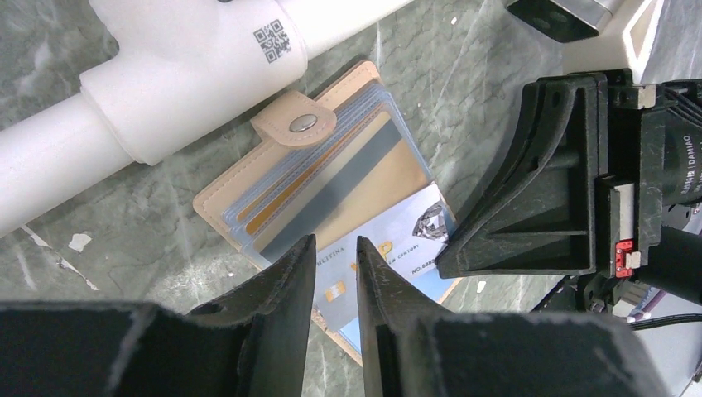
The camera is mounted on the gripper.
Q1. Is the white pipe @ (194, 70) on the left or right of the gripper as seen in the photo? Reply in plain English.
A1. The white pipe @ (194, 70) lies to the gripper's left.

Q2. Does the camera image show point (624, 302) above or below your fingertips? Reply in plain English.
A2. Point (624, 302) appears below the fingertips in the camera image.

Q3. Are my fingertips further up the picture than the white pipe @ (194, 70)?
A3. No.

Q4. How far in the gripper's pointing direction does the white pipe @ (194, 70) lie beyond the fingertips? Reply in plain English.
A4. To be level with the white pipe @ (194, 70), the gripper must still advance 1.9 centimeters.

